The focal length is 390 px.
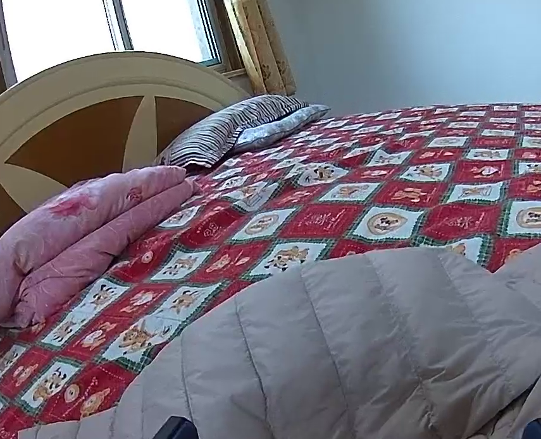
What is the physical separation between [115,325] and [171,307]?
0.09 metres

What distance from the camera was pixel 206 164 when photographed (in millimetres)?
1161

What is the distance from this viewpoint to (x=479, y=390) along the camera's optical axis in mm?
168

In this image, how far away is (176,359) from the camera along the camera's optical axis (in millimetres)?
246

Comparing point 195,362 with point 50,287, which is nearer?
point 195,362

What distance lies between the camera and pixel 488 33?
5.607 ft

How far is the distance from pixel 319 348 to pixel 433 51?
217.3 centimetres

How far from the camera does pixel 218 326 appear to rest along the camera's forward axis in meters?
0.25

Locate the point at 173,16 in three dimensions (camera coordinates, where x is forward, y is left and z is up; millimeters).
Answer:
(1713, 525, 1022)

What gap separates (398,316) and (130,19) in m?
1.76

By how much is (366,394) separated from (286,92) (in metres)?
1.88

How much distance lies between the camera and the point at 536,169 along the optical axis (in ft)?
1.66

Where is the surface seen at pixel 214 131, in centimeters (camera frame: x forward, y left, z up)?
(127.0, 19.3, 29.4)

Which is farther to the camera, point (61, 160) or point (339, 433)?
point (61, 160)

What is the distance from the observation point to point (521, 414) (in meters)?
0.14

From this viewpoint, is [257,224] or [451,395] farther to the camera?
[257,224]

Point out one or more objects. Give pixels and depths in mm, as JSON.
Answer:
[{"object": "pillow", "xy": [227, 131], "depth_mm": 1293}, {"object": "pale beige quilted jacket", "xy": [417, 328], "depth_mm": 208}, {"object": "pink folded quilt", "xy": [69, 246], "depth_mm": 666}, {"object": "headboard", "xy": [69, 124], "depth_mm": 1160}]

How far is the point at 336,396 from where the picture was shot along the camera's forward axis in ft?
0.66
